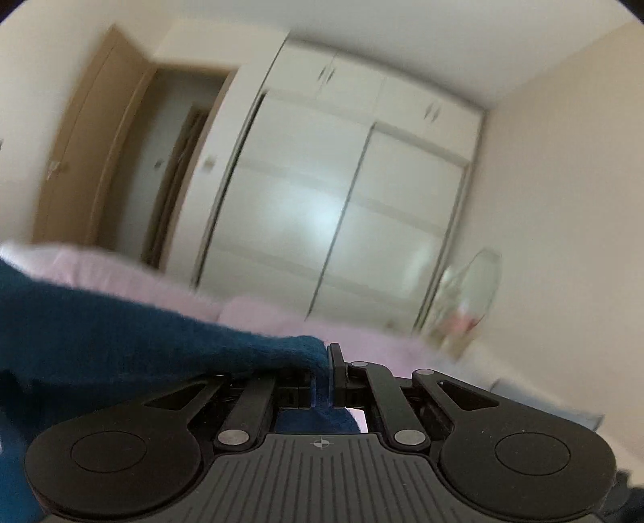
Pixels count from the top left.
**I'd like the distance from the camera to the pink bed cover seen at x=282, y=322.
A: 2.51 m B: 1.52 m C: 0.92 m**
C

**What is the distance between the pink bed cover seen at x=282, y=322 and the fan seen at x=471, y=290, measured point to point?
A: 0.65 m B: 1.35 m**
B

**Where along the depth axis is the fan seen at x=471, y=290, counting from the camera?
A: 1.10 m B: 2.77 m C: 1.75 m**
C

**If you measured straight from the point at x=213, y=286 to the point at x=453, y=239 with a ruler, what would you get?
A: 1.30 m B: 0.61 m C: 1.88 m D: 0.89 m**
C

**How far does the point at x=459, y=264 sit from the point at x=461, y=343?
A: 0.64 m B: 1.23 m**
A

